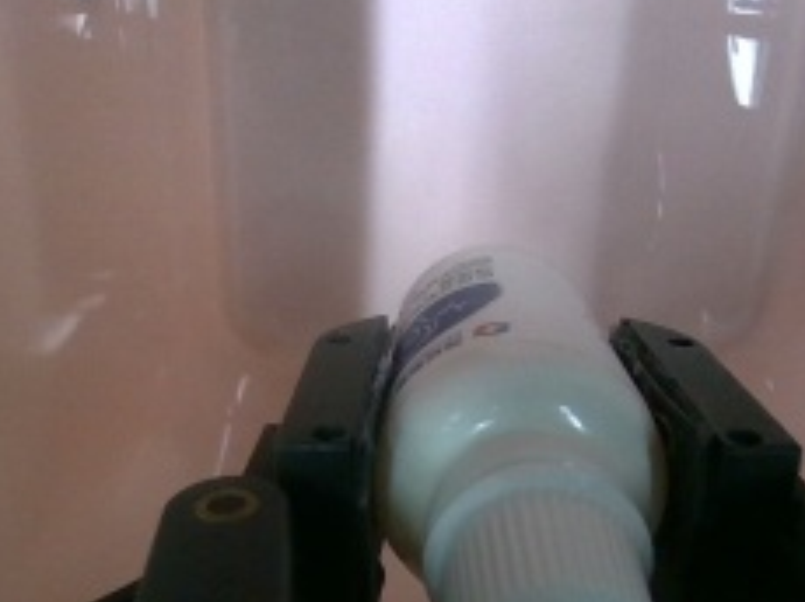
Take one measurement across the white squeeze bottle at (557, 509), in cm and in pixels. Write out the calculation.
Actual span: about 2.9 cm
Endpoints: (379, 509), (659, 509)
Span in pixels = 659 - 379 = 280 px
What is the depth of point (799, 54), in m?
0.180
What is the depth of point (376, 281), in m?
0.196
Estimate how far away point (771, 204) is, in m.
0.193
